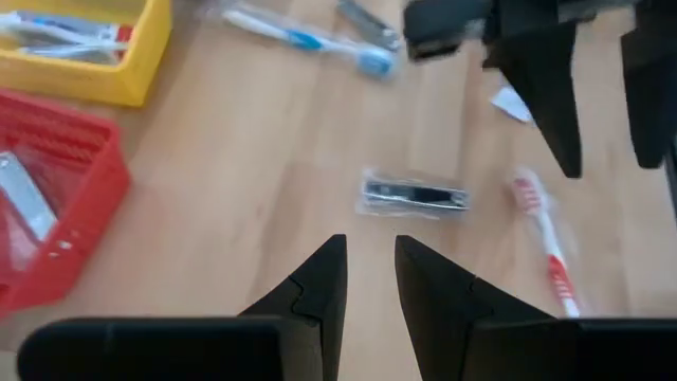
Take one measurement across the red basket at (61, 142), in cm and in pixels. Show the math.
Physical size ≈ 11.0 cm
Edge pixels: (65, 109), (65, 294)
Size in pixels = 294 − 109 = 185 px
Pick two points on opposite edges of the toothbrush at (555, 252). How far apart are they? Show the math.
Physical size ≈ 11.1 cm
Edge pixels: (519, 168), (576, 300)
Size in pixels = √((576 − 519)² + (300 − 168)²) = 144 px
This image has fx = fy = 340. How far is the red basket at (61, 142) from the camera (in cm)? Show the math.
Distance from the camera = focal length × physical size ÷ size in pixels = 340 × 11.0 ÷ 185 = 20.2 cm
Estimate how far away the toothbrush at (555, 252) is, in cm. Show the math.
Distance from the camera = focal length × physical size ÷ size in pixels = 340 × 11.1 ÷ 144 = 26.2 cm
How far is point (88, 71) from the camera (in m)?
0.21
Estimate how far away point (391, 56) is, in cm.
30.3
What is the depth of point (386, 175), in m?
0.27
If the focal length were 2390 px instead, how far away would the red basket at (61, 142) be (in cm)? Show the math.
Distance from the camera = focal length × physical size ÷ size in pixels = 2390 × 11.0 ÷ 185 = 142.1 cm
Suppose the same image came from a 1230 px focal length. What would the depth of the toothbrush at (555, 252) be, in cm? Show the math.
Distance from the camera = focal length × physical size ÷ size in pixels = 1230 × 11.1 ÷ 144 = 94.8 cm
